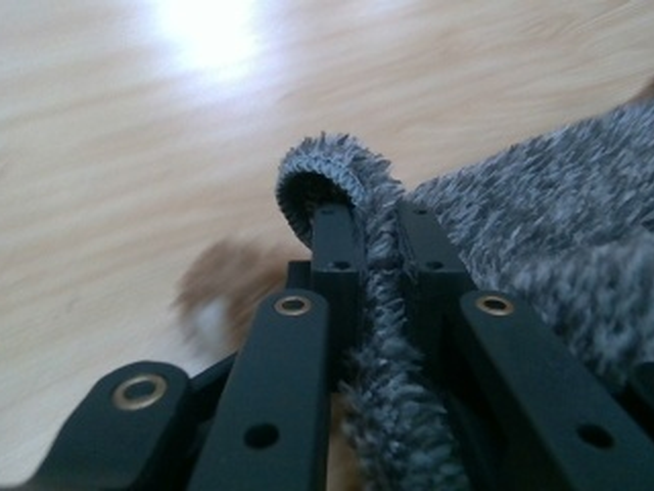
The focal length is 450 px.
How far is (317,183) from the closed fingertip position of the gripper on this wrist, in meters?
0.036

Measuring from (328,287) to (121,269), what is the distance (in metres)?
0.157

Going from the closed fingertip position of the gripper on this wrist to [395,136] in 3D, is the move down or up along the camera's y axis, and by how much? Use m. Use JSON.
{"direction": "up", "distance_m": 0.061}

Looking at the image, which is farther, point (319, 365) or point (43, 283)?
point (43, 283)

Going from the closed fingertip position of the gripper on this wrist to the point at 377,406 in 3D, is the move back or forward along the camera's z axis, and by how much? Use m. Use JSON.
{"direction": "back", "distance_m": 0.024}

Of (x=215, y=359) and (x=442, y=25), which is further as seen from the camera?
(x=442, y=25)

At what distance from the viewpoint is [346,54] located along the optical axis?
30.4 cm

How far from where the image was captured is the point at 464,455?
0.235 feet

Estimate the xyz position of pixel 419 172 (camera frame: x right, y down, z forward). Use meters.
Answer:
(0.053, -0.042, 0.253)

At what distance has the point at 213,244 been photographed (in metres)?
0.220

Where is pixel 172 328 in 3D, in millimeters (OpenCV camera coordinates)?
(-68, 36, 197)

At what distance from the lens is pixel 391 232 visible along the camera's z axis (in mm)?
118

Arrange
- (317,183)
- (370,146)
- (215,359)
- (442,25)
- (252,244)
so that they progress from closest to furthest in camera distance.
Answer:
(317,183) < (215,359) < (252,244) < (370,146) < (442,25)

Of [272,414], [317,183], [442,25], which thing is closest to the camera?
[272,414]

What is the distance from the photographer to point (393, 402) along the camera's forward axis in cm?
8.2

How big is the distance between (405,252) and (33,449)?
0.166m

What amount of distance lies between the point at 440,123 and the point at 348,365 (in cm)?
22.1

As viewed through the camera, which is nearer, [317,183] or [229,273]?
[317,183]

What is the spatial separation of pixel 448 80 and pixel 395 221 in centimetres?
21.6

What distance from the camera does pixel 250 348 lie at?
6.7 cm

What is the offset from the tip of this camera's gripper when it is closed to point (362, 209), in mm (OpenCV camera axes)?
(2, -5, 16)

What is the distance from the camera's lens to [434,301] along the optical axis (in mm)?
86

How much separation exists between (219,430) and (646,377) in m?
0.058

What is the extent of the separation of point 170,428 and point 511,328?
0.052 meters

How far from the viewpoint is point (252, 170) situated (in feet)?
0.807

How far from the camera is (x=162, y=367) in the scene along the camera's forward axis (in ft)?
0.219

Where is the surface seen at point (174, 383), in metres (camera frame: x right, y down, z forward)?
(-0.022, 0.020, 0.064)
